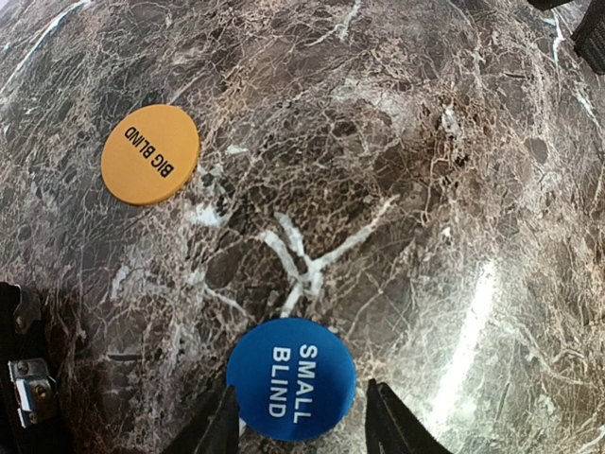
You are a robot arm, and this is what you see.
jaw tip to the blue button near x=290, y=369 distance - 1.7 centimetres
lateral correction for the orange button near x=152, y=150 - left
TCP advance needed to reach the orange button near x=152, y=150 - 7.1 centimetres
